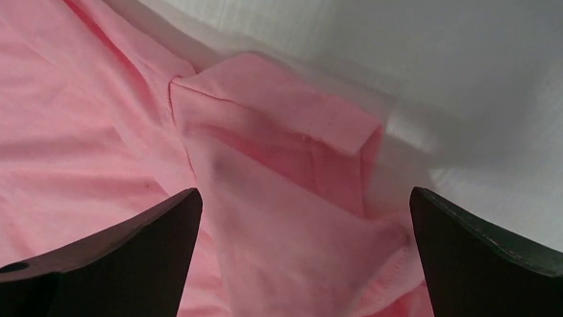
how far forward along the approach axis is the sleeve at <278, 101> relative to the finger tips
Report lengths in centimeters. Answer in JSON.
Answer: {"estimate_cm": 3.4}
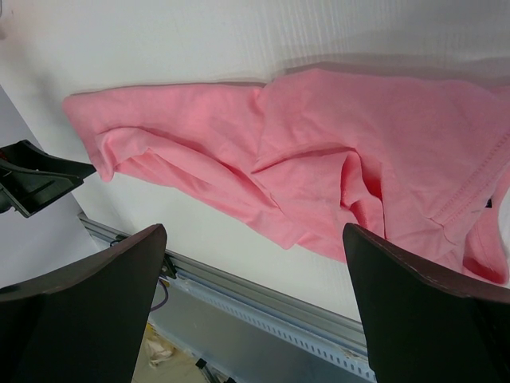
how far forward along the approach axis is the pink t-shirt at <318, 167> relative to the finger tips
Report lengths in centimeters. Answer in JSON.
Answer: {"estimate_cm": 8.7}
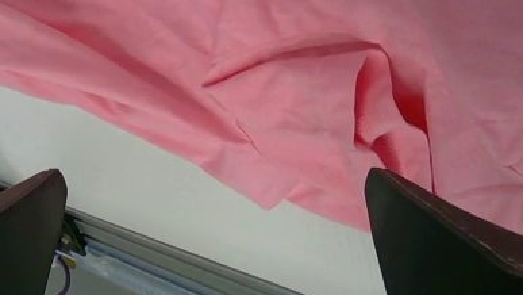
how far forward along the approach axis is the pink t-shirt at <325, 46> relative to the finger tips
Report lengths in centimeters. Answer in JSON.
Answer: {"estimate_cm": 9.3}
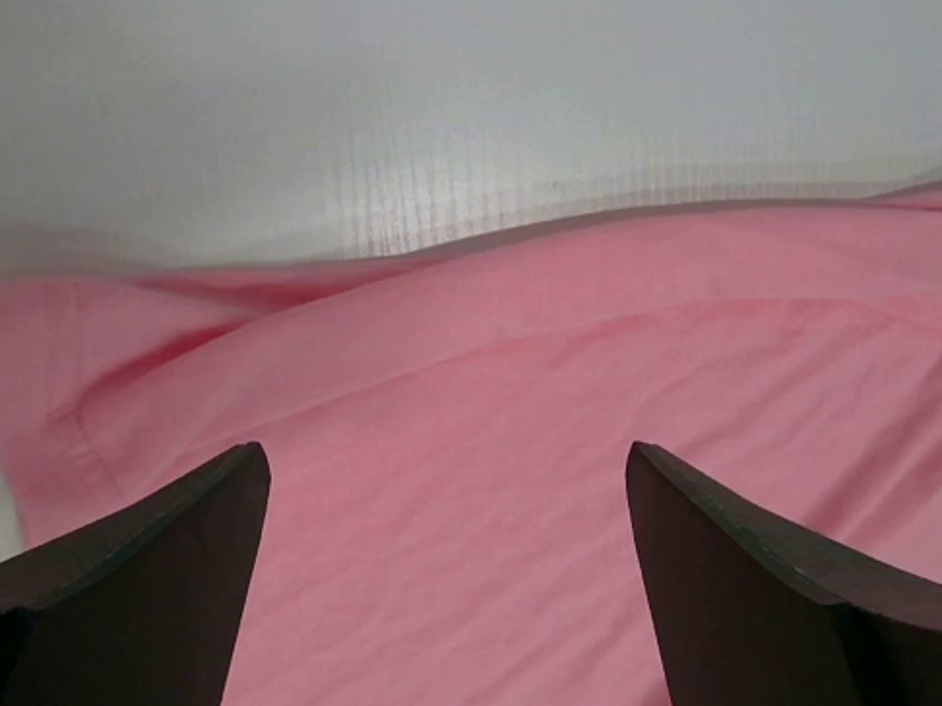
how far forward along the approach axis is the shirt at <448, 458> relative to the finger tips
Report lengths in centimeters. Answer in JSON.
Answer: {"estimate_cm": 6.1}
